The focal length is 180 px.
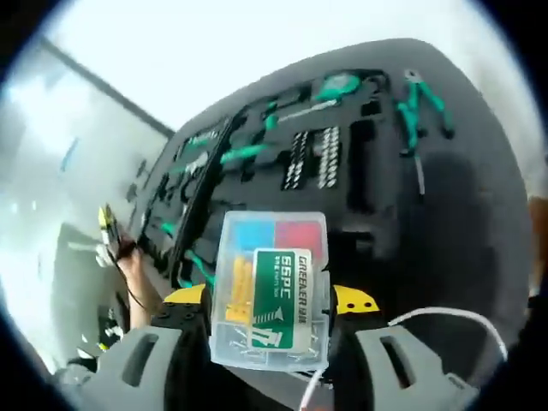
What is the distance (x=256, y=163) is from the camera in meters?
0.235

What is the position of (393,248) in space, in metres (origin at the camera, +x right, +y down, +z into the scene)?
(0.086, 0.031, 0.105)

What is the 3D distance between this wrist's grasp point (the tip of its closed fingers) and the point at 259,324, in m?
0.043

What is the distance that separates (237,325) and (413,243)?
134 millimetres

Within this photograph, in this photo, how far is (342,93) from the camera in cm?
19.4

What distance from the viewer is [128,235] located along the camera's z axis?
0.422 meters

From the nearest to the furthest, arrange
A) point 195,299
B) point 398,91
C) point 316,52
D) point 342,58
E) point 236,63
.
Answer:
point 195,299 → point 398,91 → point 342,58 → point 316,52 → point 236,63

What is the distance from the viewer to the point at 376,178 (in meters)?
0.131

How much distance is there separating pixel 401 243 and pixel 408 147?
9.5 centimetres

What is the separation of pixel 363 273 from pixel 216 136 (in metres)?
0.374

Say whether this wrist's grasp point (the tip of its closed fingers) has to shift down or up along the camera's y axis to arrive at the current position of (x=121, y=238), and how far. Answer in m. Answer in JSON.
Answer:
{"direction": "down", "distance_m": 0.042}

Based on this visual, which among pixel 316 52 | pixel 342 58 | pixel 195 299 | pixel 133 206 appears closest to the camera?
pixel 195 299

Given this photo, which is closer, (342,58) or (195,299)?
(195,299)

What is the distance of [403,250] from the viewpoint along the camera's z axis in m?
0.101

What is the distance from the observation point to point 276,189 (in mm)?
195

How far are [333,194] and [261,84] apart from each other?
17.83 inches

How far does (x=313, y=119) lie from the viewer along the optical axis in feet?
0.681

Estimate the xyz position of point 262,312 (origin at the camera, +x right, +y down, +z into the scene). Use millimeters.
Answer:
(-6, 66, 97)

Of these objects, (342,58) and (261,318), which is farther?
(342,58)

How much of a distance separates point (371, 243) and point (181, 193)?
35.2 centimetres

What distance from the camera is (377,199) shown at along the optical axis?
0.410 ft

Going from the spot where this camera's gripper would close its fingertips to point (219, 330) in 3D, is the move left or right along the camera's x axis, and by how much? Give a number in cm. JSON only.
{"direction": "left", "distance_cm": 4.7}

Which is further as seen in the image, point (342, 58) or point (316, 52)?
point (316, 52)

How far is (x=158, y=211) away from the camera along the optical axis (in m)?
0.390

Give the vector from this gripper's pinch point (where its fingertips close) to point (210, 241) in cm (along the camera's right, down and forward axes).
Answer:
(-9.2, -0.7, 9.6)

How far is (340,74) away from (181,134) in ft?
2.529

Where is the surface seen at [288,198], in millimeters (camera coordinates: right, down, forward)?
(16, -7, 181)
